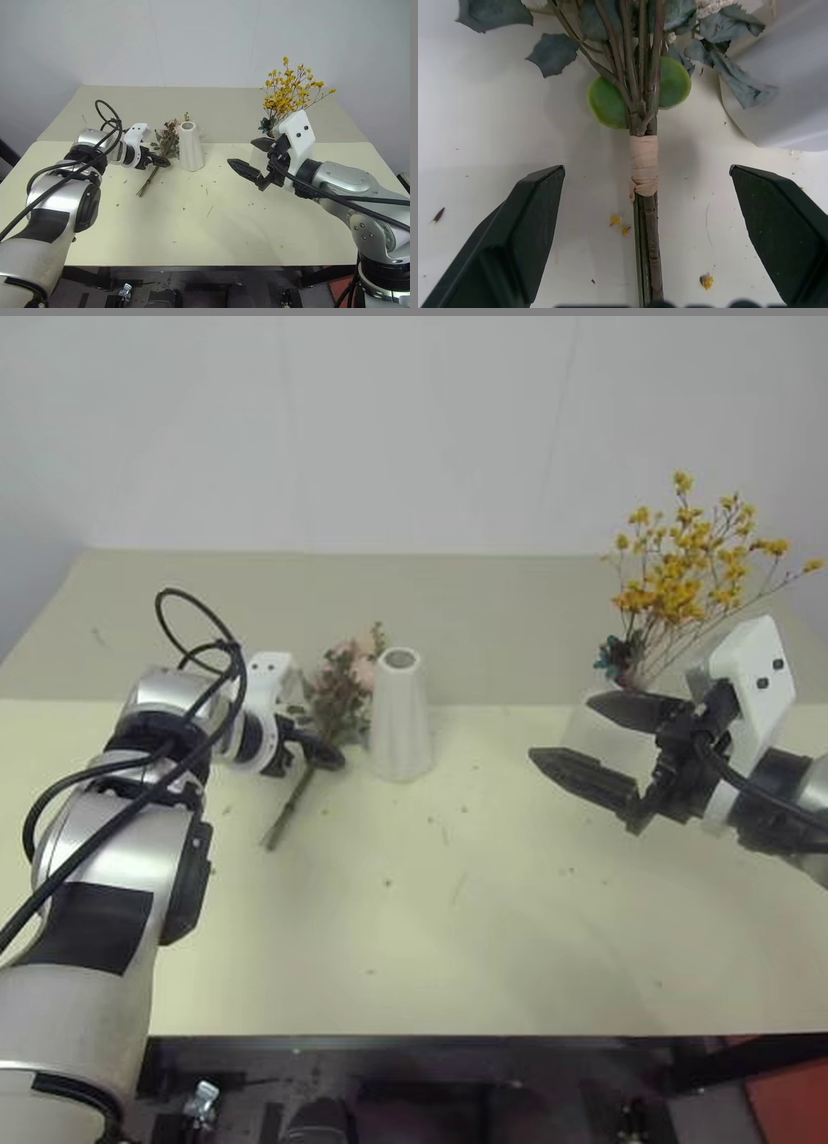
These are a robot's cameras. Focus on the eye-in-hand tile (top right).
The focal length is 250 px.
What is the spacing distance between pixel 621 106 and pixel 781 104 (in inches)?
2.83

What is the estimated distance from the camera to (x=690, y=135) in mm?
140

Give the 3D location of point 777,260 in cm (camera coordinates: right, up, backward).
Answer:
(4.6, -3.1, -7.4)

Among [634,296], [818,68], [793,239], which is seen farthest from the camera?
[634,296]

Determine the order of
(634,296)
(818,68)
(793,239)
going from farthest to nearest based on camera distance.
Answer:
(634,296), (818,68), (793,239)

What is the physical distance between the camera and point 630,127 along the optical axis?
0.342ft

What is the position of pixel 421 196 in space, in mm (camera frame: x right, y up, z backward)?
(-87, -18, -107)

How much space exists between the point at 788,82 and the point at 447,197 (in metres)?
0.155

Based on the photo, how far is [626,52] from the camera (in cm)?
10.0

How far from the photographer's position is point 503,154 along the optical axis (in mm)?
116

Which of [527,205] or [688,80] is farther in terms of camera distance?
[688,80]

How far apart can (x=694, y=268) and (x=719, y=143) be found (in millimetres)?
69

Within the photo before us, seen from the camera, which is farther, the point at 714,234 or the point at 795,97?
the point at 714,234

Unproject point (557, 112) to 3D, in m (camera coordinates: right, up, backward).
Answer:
(-0.032, 0.021, -0.123)

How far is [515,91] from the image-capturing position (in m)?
0.119

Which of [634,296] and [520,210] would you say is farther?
[634,296]

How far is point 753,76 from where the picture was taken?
0.117m

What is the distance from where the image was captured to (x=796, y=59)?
10.1cm

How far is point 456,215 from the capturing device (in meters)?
0.109

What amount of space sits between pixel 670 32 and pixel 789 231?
0.280ft

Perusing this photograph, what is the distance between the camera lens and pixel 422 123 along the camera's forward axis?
110mm

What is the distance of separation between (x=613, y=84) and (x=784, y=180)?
7.1 cm

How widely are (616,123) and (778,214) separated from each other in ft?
0.225
